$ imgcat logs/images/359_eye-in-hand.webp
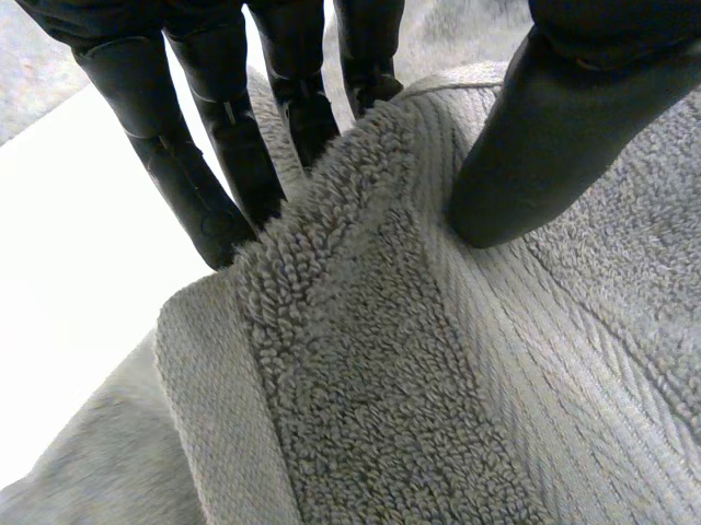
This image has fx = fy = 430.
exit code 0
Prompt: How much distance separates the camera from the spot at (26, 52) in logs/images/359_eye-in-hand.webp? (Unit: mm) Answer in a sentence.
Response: The scene depth at the spot at (26, 52) in logs/images/359_eye-in-hand.webp is 493 millimetres.

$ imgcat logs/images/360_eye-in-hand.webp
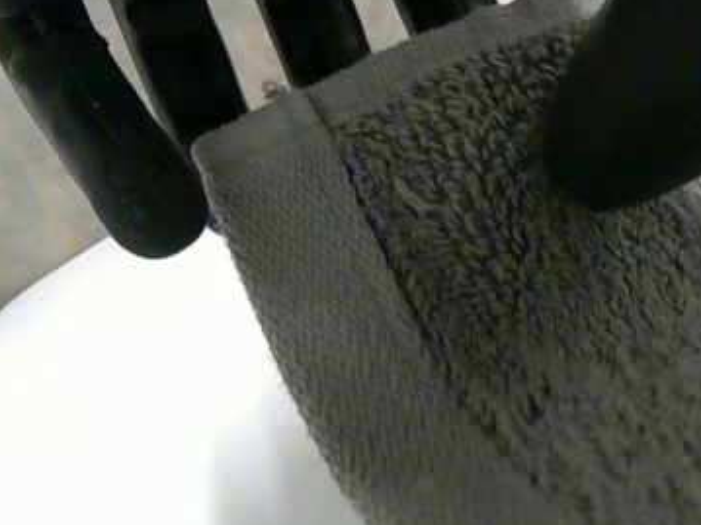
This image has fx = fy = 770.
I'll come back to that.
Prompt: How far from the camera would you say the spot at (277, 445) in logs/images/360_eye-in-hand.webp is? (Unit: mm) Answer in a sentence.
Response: Measured from the camera, the spot at (277, 445) in logs/images/360_eye-in-hand.webp is 255 millimetres away.

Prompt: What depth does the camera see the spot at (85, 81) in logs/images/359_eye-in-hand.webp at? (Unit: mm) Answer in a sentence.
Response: The distance between the lens and the spot at (85, 81) in logs/images/359_eye-in-hand.webp is 540 millimetres.

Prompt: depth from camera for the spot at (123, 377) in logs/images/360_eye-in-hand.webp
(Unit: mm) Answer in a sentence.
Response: In camera coordinates, the spot at (123, 377) in logs/images/360_eye-in-hand.webp has a depth of 359 millimetres.

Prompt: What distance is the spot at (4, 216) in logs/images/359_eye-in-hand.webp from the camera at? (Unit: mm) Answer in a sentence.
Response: The distance from the camera to the spot at (4, 216) in logs/images/359_eye-in-hand.webp is 396 millimetres.

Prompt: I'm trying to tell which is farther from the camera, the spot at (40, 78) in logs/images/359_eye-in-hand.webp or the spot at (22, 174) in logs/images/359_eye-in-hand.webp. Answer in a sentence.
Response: For the spot at (40, 78) in logs/images/359_eye-in-hand.webp versus the spot at (22, 174) in logs/images/359_eye-in-hand.webp, the deeper object is the spot at (40, 78) in logs/images/359_eye-in-hand.webp.

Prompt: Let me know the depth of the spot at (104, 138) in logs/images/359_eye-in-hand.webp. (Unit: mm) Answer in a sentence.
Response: The spot at (104, 138) in logs/images/359_eye-in-hand.webp is at a depth of 431 millimetres.

